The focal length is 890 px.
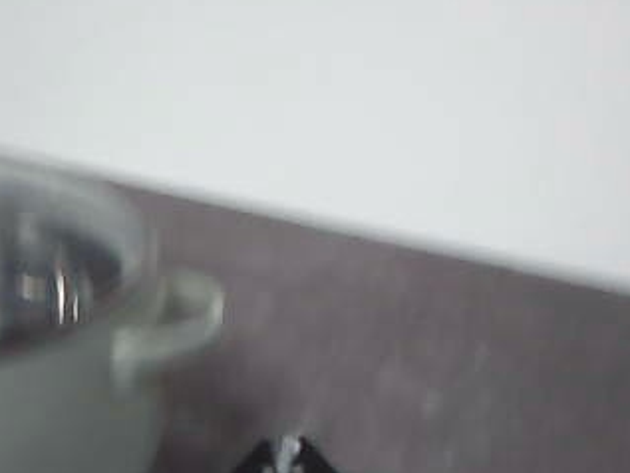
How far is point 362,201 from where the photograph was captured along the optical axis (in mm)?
851

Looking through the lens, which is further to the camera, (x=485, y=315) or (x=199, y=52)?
(x=199, y=52)

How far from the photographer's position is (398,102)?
0.81 m

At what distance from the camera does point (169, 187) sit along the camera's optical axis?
0.91 metres

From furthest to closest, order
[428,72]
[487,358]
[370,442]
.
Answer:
[428,72] → [487,358] → [370,442]

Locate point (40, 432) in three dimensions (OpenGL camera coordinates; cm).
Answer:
(-11.0, -7.8, -35.2)

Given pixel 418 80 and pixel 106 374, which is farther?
pixel 418 80

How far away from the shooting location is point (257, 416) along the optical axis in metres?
0.54

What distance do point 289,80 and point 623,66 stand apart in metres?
0.29

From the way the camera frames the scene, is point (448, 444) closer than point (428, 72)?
Yes

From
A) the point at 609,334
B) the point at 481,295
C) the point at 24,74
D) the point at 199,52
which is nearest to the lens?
the point at 609,334

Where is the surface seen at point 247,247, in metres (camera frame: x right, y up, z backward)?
(-0.060, -0.010, -0.788)

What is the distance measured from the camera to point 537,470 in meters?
0.52

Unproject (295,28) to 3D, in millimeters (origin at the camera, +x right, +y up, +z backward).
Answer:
(-18, 186, -818)

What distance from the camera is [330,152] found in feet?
2.77

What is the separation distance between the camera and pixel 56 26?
897 millimetres

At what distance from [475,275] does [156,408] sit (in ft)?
1.36

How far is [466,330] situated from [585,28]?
265 millimetres

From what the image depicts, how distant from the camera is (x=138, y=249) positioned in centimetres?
42.6

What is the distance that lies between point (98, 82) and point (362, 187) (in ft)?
0.95

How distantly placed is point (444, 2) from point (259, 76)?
183 mm

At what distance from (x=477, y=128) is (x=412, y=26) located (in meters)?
0.10

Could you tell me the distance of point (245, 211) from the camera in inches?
34.19
